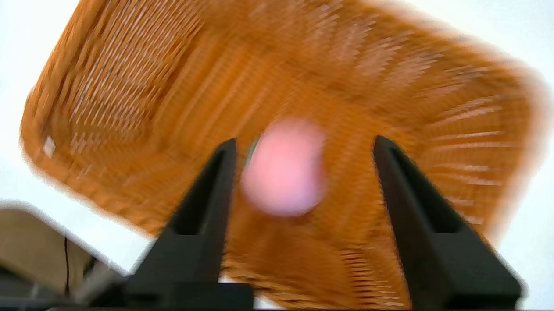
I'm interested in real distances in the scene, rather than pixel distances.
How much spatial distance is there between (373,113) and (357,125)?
0.02m

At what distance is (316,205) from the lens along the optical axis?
0.835ft

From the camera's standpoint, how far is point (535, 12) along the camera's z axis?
0.28 meters

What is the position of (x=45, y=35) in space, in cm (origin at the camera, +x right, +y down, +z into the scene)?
(-23.6, -12.3, 28.9)

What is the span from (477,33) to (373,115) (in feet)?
0.46

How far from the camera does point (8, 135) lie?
0.895ft

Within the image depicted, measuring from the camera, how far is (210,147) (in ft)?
0.87

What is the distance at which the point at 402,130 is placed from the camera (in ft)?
0.86

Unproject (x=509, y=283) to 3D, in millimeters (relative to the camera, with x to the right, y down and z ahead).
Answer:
(60, 33, 72)

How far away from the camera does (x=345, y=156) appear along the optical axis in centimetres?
26.1

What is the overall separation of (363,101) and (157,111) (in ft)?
0.62

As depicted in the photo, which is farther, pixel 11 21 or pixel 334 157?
pixel 11 21

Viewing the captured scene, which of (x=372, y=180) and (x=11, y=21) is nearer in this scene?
(x=372, y=180)

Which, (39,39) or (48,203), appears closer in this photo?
(48,203)

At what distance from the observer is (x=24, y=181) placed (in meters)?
0.27

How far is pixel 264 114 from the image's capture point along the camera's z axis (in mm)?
270

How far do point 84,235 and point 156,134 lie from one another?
0.11 meters

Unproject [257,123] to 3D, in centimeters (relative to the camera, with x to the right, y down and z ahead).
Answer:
(-1.9, -3.0, 26.8)

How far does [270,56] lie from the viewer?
0.913 ft

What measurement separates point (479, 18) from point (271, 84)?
22.3cm

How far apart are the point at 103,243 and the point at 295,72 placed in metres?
0.24
